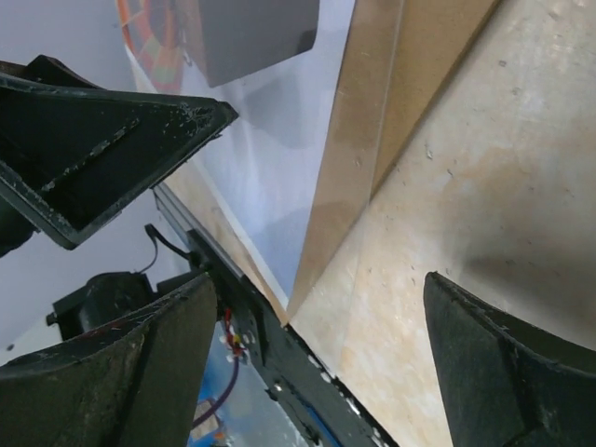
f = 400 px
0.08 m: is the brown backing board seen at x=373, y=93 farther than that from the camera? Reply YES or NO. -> YES
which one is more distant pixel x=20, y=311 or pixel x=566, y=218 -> Pixel x=20, y=311.
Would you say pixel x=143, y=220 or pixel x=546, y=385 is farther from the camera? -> That would be pixel x=143, y=220.
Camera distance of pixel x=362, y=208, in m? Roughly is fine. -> It's 0.18 m away.
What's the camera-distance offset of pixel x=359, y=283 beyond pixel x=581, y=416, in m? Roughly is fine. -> 0.15 m more distance.
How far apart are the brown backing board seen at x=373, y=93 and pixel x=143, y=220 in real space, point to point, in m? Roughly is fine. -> They're about 0.63 m apart.
